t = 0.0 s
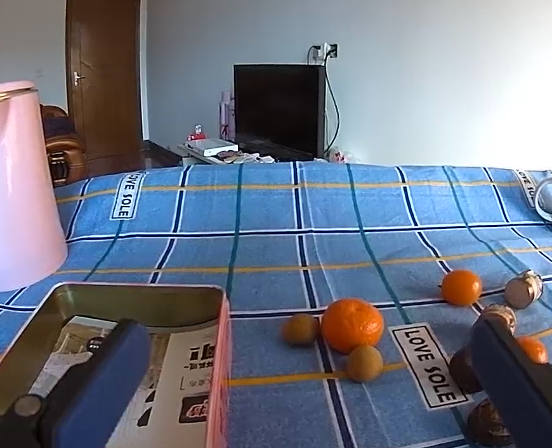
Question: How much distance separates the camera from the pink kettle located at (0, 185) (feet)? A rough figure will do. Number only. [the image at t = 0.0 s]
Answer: 1

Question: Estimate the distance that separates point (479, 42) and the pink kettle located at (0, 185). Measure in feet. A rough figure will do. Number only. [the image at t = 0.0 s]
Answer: 5

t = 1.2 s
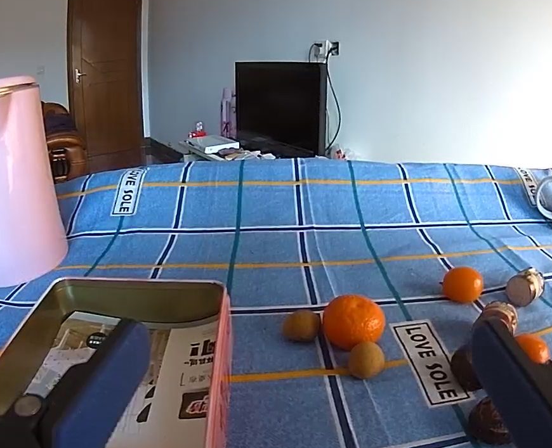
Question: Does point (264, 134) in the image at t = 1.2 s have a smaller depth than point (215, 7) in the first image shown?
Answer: yep

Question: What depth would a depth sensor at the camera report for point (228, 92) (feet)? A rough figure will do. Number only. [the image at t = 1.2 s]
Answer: 8

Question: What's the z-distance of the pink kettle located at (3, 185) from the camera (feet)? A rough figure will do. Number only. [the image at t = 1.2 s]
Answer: 1

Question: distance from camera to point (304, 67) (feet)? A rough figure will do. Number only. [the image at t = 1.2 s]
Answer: 6

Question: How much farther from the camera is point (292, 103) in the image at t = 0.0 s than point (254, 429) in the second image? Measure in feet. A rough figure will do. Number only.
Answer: 5

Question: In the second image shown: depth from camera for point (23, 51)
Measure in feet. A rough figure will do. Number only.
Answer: 10

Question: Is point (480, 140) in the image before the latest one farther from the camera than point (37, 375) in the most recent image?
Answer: yep

